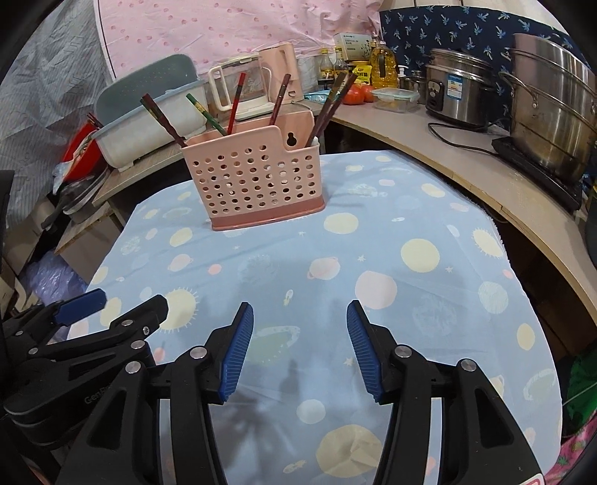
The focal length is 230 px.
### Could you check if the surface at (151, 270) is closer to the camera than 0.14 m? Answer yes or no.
no

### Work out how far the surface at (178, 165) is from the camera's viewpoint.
around 0.622 m

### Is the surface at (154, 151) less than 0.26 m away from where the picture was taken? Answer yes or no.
no

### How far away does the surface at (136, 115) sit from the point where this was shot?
around 0.463 m

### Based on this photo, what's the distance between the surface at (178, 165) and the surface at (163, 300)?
around 0.643 m

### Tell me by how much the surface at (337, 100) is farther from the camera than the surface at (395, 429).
around 0.183 m

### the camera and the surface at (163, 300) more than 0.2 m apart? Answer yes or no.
no

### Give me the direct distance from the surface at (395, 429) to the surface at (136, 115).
around 0.797 m

